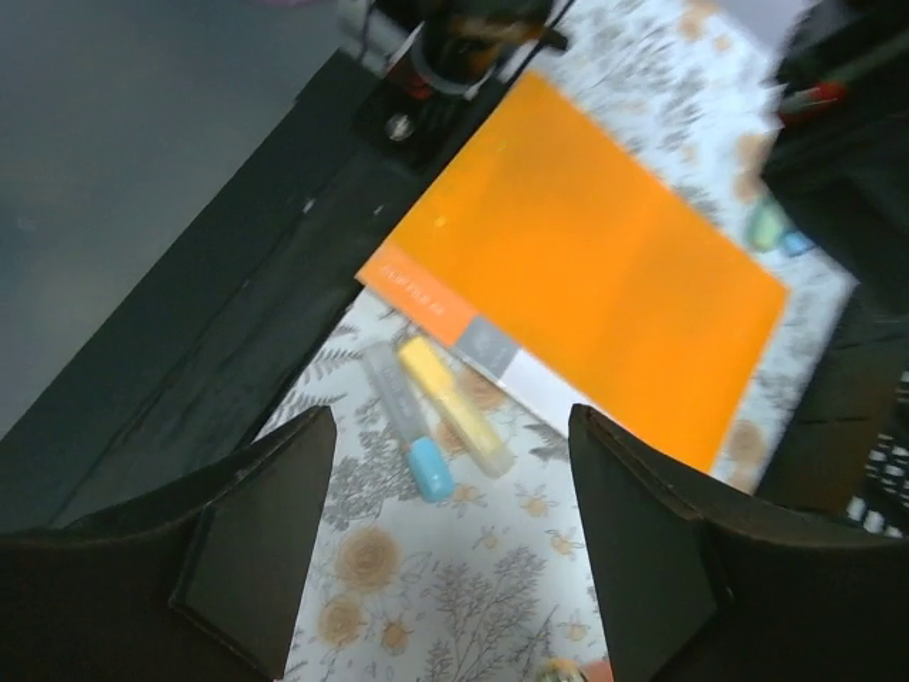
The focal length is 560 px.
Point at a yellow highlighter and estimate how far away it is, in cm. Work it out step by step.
Position in the image: (423, 365)
Endpoints: (407, 342), (505, 473)
Span in the image = √((505 − 407)² + (473 − 342)²) = 164 px
Actual span ≈ 11.9 cm
Distance from the camera = focal length × actual span / span in the image = 560 × 11.9 / 164 = 40.6 cm
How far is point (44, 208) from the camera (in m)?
0.368
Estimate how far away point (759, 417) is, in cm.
47.8
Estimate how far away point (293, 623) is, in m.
0.114
